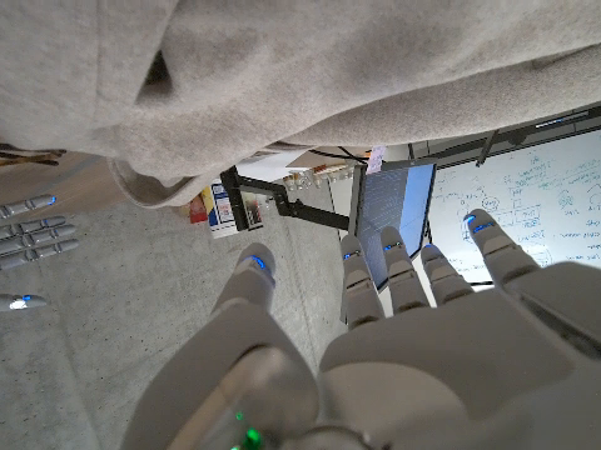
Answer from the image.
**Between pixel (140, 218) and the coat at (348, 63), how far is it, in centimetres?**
roughly 114.1 cm

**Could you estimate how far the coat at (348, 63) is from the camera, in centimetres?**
roughly 19.9 cm

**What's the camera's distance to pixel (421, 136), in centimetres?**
roughly 28.3 cm

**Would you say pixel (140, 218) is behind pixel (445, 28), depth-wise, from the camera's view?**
yep

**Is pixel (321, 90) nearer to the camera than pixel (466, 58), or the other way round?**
pixel (466, 58)

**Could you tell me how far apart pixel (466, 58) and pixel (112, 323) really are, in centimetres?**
roughly 119.3 cm

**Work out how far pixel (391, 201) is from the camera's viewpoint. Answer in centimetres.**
roughly 76.6 cm

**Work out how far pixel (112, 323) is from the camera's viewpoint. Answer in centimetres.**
roughly 101.7 cm

